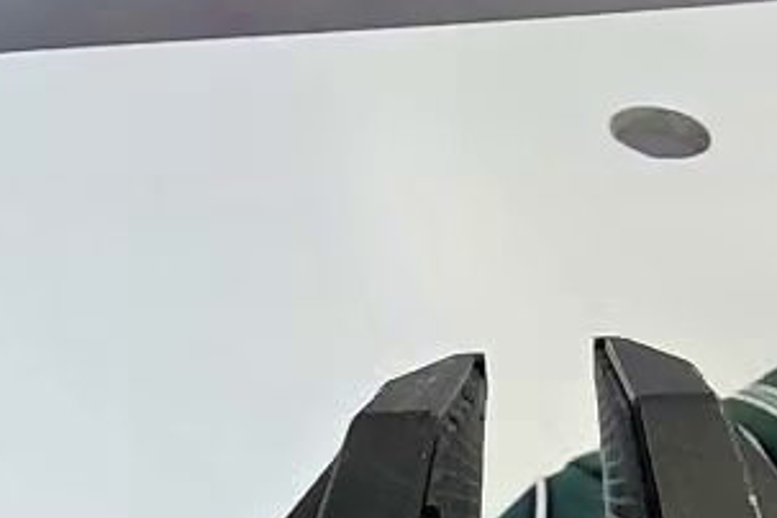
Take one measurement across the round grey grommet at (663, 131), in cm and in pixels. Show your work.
Physical size: about 5.4 cm
Edges: (608, 127), (710, 136)
Apparent size = sqrt((710 - 608)^2 + (136 - 127)^2) = 102 px
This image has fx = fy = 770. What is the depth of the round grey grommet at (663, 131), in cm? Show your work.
Distance = focal length * physical size / apparent size = 770 * 5.4 / 102 = 40.8 cm
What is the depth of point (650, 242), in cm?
34.4
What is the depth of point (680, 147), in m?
0.40
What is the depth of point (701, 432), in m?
0.07
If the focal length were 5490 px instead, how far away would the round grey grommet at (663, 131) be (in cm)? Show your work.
Distance = focal length * physical size / apparent size = 5490 * 5.4 / 102 = 290.6 cm
